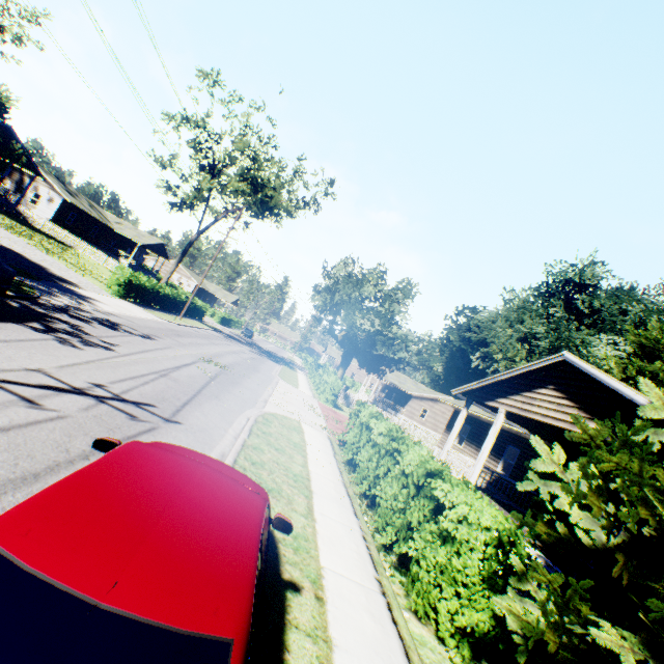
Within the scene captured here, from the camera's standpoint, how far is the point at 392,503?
285 inches

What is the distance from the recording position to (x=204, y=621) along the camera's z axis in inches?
63.8

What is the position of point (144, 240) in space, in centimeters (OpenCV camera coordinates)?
(-2923, -1433, 5181)

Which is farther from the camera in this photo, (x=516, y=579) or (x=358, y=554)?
(x=358, y=554)

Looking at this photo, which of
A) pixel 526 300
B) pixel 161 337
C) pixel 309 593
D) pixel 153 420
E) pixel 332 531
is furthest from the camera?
pixel 526 300

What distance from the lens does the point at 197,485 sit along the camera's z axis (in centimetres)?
260

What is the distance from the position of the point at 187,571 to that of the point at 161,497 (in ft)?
1.97

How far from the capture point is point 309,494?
7562mm

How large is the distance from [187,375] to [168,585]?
474 inches

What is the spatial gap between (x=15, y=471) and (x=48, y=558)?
145 inches

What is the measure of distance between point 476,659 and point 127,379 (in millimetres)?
9510

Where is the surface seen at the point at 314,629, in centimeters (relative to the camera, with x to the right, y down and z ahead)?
(-20, 351, 392)

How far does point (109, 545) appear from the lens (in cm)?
171

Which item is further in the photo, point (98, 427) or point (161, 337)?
point (161, 337)

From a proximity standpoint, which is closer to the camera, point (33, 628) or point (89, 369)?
point (33, 628)

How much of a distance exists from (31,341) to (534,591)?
433 inches

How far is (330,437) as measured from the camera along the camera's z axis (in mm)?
14562

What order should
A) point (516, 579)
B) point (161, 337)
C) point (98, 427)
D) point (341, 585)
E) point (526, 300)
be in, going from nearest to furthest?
1. point (516, 579)
2. point (341, 585)
3. point (98, 427)
4. point (161, 337)
5. point (526, 300)

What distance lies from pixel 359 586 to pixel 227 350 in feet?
78.0

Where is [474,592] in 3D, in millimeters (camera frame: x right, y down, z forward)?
(2226, 4071, 5180)

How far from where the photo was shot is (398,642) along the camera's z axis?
14.5 ft

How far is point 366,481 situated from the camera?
9336 mm

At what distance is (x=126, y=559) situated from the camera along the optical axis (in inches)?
66.2
